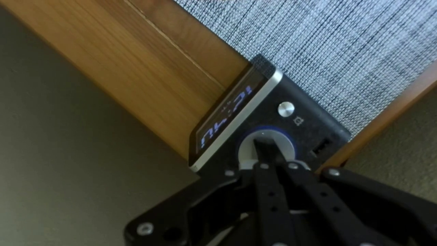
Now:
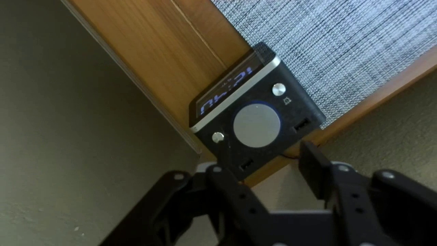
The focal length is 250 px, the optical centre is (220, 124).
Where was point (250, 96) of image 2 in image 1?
[252, 121]
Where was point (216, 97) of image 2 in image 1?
[216, 125]
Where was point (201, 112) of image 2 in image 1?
[202, 146]
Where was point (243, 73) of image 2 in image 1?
[242, 93]
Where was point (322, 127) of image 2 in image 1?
[348, 139]
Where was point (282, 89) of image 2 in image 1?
[291, 108]
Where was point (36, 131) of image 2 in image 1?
[46, 179]
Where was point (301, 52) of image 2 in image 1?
[308, 58]
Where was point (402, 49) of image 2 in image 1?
[433, 33]
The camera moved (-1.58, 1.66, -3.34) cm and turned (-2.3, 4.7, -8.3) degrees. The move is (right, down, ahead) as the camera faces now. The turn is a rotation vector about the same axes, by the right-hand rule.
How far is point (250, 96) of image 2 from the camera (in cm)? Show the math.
Same point in image 1: (252, 121)
Lens distortion: small
Without the rotation = (252, 121) rotated by (2.3, -4.7, 8.3) degrees = (232, 114)
Parallax in x = 232 - 250 = -18 px
Pixels from centre = 232 - 220 = 12 px
Depth = (focal length × move right - pixels from centre × move ahead) / parallax = (250 × (-1.58) - 12 × (-3.34)) / (-18) = (-395 - (-40.08)) / (-18) = -354.92 / (-18) = 19.7 cm
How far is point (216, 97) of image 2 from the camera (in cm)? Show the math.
Same point in image 1: (216, 125)
Lens distortion: small
Without the rotation = (216, 125) rotated by (2.3, -4.7, 8.3) degrees = (196, 113)
Parallax in x = 196 - 216 = -20 px
Pixels from centre = 196 - 220 = -24 px
Depth = (focal length × move right - pixels from centre × move ahead) / parallax = (250 × (-1.58) - (-24) × (-3.34)) / (-20) = (-395 - 80.16) / (-20) = -475.16 / (-20) = 23.8 cm
